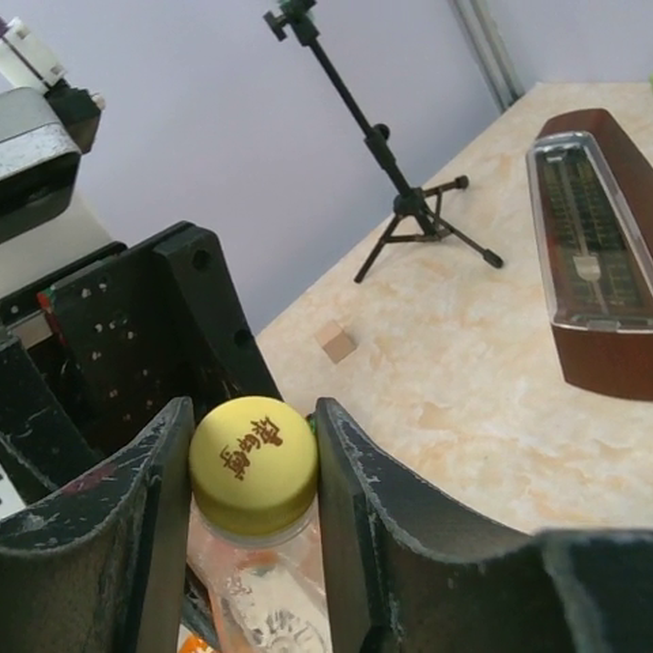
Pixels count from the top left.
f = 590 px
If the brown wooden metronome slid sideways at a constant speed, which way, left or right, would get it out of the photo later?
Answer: left
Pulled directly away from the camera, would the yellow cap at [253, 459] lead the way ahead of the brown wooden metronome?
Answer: no
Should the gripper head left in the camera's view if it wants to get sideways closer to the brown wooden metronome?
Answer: no
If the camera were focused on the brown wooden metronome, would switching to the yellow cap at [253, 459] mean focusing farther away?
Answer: no
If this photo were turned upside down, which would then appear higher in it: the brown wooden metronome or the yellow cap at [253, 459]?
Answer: the yellow cap
